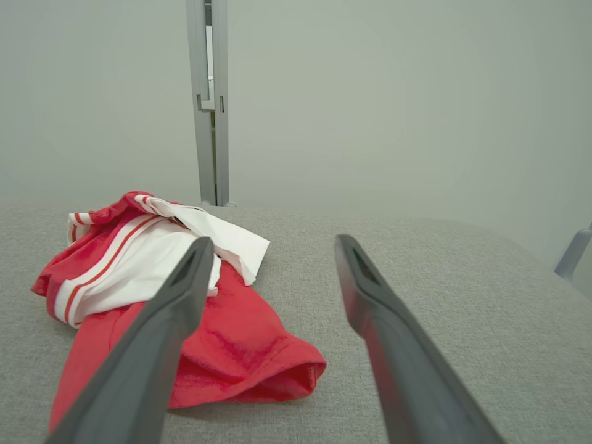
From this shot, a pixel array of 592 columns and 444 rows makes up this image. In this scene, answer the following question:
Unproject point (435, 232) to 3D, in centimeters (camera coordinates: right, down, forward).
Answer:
(20.0, 1.5, 46.4)

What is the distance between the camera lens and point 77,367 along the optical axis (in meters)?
0.192

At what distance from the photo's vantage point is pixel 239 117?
0.691m

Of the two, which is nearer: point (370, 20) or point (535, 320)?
point (535, 320)

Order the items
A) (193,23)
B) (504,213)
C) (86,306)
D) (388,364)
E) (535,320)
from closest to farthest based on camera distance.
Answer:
(388,364), (86,306), (535,320), (193,23), (504,213)

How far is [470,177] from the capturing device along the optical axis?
775mm

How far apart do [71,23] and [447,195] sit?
948 millimetres

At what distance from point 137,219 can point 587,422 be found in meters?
0.395

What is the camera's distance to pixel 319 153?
73.6 centimetres

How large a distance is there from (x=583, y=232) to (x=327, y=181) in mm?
685

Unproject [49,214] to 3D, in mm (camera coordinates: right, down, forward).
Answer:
(-349, -11, 392)

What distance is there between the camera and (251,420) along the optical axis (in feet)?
0.640

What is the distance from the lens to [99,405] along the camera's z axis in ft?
0.172

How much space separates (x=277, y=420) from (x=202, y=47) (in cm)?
68.3

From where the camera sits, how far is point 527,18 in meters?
0.624

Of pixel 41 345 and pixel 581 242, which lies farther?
pixel 581 242

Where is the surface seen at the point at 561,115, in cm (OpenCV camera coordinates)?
(58.4, -23.6, 71.3)

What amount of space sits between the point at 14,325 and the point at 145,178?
0.580 meters

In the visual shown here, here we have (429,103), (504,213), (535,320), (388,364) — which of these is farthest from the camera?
(504,213)

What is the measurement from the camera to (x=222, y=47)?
62.5cm

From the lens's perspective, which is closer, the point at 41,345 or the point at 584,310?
the point at 41,345

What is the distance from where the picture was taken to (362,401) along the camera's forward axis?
0.713 feet

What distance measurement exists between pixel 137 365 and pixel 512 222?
3.185ft
